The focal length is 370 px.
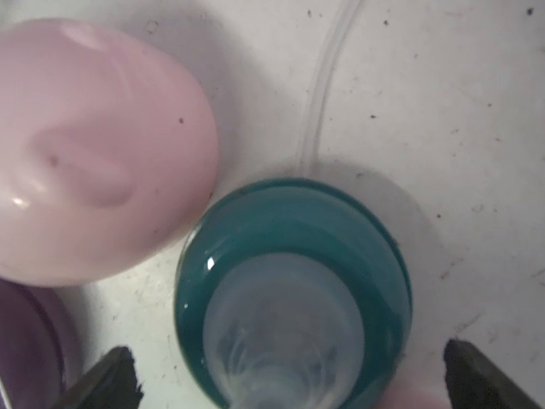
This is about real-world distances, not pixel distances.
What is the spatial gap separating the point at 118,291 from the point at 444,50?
0.127 m

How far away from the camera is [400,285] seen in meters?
0.098

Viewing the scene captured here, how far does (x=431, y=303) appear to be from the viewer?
116 mm

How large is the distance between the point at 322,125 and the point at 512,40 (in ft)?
0.200

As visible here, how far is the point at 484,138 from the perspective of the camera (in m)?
0.107

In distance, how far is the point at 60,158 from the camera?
0.072 metres

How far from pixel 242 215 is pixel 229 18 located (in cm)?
5.9

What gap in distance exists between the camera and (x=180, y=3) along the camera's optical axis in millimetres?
112

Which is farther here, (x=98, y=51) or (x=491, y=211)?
(x=491, y=211)

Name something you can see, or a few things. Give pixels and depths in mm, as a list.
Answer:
- teal nipple collar [293, 290]: 92 mm
- pink eared cap [59, 165]: 72 mm

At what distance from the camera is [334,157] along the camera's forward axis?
113 mm

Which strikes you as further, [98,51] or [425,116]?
[425,116]

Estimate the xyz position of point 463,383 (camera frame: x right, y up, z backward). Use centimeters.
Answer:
(4.5, -3.9, -9.1)

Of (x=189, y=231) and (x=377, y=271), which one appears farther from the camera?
(x=189, y=231)

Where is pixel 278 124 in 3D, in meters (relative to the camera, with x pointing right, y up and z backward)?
(0.002, 0.024, -0.114)

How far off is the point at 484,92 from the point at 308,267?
0.073 meters

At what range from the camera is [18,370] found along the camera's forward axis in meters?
0.114

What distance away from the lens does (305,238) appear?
0.307 feet
